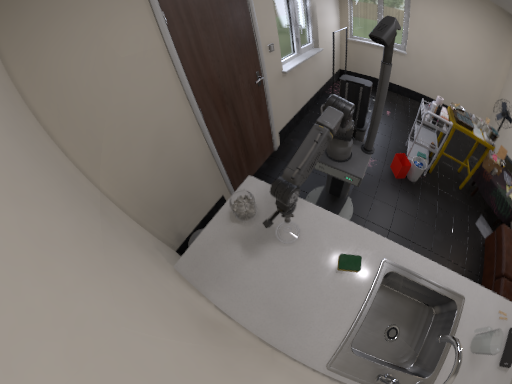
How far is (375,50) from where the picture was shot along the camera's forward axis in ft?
8.558

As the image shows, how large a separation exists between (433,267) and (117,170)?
5.620ft

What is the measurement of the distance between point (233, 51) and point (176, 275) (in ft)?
5.073

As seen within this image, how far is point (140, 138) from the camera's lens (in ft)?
3.342

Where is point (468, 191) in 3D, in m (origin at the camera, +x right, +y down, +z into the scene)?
(2.814, -0.007, 1.549)

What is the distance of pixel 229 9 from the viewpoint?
1.019 meters

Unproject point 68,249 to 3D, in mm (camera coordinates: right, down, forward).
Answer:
(-295, 90, 205)

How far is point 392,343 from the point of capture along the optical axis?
57.7 cm

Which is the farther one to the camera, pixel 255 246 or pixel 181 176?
pixel 181 176

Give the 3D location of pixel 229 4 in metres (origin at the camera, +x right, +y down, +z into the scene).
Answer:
(-0.195, -1.377, 0.991)

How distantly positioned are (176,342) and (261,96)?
197.1 cm

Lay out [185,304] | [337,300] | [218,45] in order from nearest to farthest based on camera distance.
[185,304]
[337,300]
[218,45]

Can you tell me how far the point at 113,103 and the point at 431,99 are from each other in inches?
185.16

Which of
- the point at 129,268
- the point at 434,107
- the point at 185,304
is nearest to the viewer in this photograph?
the point at 129,268

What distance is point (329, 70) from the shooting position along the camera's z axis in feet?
9.794

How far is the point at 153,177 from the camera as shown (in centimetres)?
121.0

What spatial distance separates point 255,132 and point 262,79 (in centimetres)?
55.0

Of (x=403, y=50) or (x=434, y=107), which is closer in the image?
(x=434, y=107)

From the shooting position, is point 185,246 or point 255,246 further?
point 185,246

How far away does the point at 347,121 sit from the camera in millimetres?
601

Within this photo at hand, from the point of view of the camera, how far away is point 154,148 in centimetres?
113.1

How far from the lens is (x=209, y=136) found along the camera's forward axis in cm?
147.6

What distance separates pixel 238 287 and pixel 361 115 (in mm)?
1075
